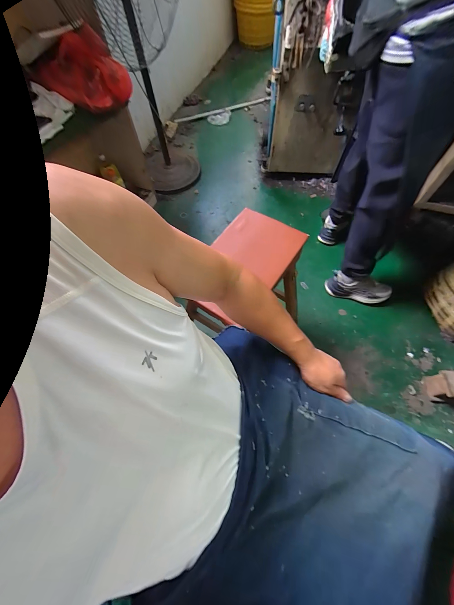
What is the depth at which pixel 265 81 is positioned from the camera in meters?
1.891

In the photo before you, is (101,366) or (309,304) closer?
(101,366)

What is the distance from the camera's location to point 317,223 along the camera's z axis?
58.66 inches

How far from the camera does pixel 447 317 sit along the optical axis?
1086 millimetres

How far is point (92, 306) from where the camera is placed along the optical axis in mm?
197

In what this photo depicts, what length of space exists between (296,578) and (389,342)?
100.8cm

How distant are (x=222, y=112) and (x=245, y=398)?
2.069 meters

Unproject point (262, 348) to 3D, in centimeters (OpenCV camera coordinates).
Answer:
(7.4, 9.6, 51.6)

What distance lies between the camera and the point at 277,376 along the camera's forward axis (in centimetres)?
46.6

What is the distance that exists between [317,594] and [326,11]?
149.0cm

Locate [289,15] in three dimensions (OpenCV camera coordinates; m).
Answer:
(0.233, -1.064, 0.921)

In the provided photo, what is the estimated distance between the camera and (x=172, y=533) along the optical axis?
0.843 feet

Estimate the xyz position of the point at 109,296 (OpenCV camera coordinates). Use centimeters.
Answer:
(-9.8, -0.5, 20.6)

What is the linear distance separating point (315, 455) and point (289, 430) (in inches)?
2.37

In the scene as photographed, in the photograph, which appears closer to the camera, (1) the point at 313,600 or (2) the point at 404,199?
(1) the point at 313,600

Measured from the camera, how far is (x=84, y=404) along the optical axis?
0.620ft

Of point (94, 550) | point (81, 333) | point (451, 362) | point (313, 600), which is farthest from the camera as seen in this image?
point (451, 362)

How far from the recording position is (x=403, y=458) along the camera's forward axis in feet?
1.447

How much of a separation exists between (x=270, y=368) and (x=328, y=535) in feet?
0.922

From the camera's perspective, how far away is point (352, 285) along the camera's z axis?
1150mm

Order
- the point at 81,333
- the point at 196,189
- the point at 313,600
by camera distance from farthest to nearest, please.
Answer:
the point at 196,189 → the point at 313,600 → the point at 81,333

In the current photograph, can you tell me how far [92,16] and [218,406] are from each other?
120.2 cm

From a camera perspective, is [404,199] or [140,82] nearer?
[404,199]
